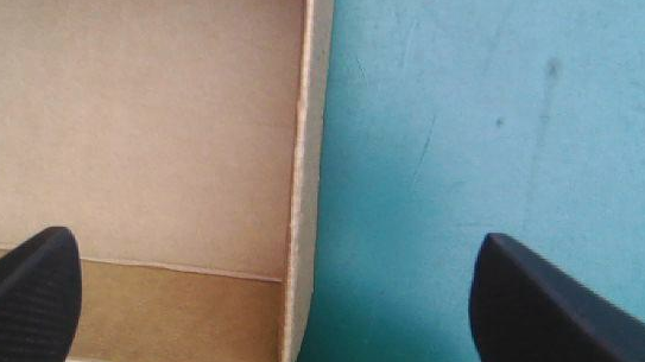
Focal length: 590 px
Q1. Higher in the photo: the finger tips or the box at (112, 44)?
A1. the box at (112, 44)

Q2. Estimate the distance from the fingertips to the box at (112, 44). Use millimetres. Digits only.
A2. 240

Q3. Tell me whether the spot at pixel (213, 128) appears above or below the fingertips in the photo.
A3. above

